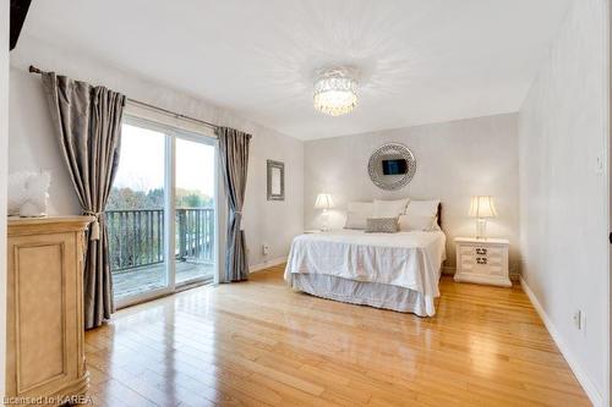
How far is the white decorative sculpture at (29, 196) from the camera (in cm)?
159.1
